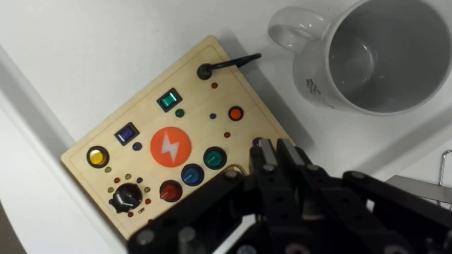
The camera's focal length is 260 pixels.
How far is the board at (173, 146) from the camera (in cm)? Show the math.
Real span ≈ 19.5 cm
Edge pixels: (97, 203), (251, 88)
Span in pixels = √((251 − 97)² + (203 − 88)²) = 192 px
Distance from the camera = focal length × real span / span in pixels = 260 × 19.5 / 192 = 26.4 cm
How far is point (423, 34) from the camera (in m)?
0.18
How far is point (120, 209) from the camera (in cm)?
25.9
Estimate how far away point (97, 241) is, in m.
0.30
